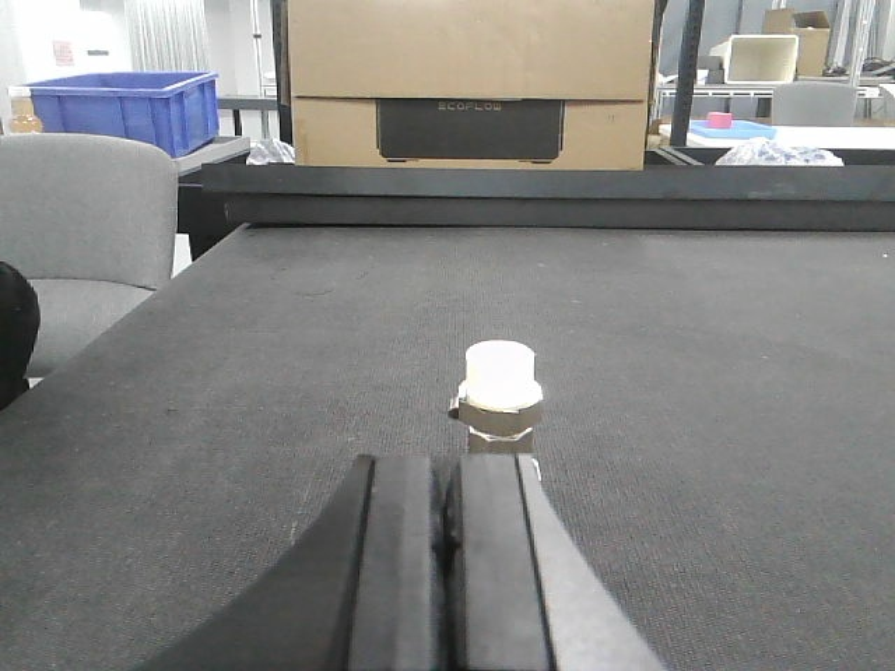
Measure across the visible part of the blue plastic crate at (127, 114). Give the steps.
Physical size ≈ 38.2 cm
Edge pixels: (37, 116), (218, 113)
Size in the image = sqrt((218 - 37)^2 + (116 - 113)^2) = 181 px
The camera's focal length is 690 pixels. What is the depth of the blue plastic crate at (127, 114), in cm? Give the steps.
Depth = focal length * physical size / size in the image = 690 * 38.2 / 181 = 145.6 cm
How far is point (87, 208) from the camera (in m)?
1.072
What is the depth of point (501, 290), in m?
0.683
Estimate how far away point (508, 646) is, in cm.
6.7
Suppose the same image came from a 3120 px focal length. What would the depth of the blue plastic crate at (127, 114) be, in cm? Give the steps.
Depth = focal length * physical size / size in the image = 3120 * 38.2 / 181 = 658.5 cm
